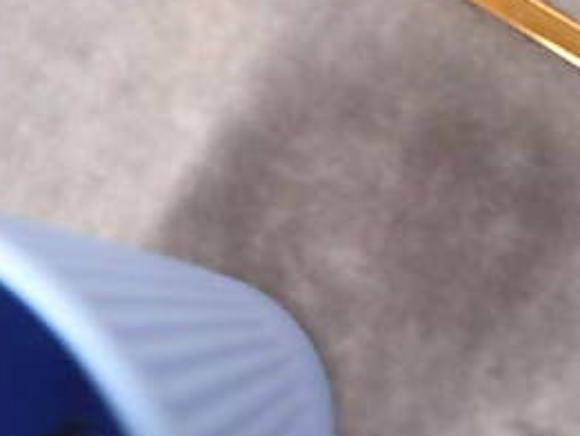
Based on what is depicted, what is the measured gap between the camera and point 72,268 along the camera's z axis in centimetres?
8.9

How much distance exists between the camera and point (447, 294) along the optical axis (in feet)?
0.587

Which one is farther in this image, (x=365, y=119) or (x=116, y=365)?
(x=365, y=119)

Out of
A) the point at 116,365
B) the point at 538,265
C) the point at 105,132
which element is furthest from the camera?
the point at 105,132

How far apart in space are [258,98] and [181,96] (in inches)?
0.62

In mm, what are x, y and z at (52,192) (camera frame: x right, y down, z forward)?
(-47, -5, 201)

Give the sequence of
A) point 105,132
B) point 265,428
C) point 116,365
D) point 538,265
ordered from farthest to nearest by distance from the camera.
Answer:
point 105,132 > point 538,265 > point 265,428 > point 116,365

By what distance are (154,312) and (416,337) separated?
87 millimetres

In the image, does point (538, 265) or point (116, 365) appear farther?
point (538, 265)

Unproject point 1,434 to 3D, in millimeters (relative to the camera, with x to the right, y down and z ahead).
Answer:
(-48, 36, 168)

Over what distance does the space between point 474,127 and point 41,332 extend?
0.085m

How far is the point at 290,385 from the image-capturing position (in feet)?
0.482

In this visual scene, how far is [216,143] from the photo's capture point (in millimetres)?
192

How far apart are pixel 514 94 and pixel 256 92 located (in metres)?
0.048

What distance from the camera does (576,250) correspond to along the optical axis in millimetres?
173

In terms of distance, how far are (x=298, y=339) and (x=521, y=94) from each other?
0.058 m

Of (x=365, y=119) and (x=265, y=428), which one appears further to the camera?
(x=365, y=119)

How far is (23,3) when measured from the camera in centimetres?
20.4

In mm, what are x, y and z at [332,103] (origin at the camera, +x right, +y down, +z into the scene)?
(8, -21, 186)

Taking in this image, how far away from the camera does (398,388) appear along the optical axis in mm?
181

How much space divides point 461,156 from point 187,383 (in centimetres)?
9.8

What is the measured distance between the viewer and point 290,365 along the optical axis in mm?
153

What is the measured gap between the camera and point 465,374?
0.582ft
